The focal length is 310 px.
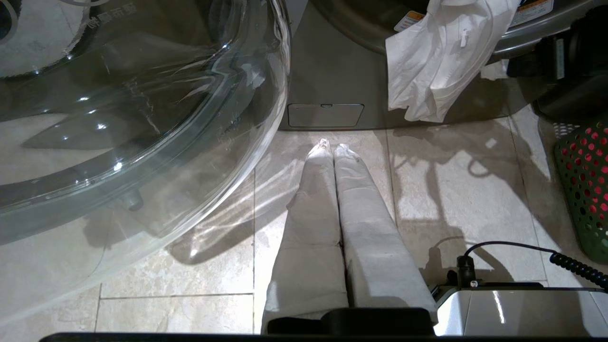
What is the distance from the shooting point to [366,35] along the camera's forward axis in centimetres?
46.4

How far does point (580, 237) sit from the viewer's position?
2.297ft

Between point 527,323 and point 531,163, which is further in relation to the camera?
point 531,163

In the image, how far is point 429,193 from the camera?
2.442 feet

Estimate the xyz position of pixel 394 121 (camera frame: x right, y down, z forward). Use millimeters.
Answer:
(222, -129, 742)

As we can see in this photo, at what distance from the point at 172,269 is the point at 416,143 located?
2.170 feet

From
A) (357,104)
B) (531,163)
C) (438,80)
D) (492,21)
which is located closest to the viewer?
(492,21)

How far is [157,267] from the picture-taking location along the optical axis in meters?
0.687

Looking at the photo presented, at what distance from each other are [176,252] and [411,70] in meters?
0.616

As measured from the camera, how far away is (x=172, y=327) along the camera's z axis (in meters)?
0.656

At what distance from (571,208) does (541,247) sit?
121mm

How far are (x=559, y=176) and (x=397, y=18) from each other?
2.062 ft

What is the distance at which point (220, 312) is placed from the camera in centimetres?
66.4

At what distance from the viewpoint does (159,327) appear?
0.656 meters

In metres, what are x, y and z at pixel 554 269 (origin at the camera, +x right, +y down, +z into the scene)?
(0.581, 0.220, 0.694)

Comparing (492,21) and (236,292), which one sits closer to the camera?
(492,21)

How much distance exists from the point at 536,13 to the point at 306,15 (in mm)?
369

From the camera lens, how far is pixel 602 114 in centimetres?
64.9

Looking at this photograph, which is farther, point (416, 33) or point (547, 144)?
point (547, 144)

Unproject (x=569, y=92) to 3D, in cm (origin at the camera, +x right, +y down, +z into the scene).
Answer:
(62.3, -19.2, 70.4)

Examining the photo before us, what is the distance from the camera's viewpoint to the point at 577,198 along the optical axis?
27.61 inches

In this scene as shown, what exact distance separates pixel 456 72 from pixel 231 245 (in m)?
0.567

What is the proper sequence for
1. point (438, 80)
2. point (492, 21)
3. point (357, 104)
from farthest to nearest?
1. point (357, 104)
2. point (438, 80)
3. point (492, 21)
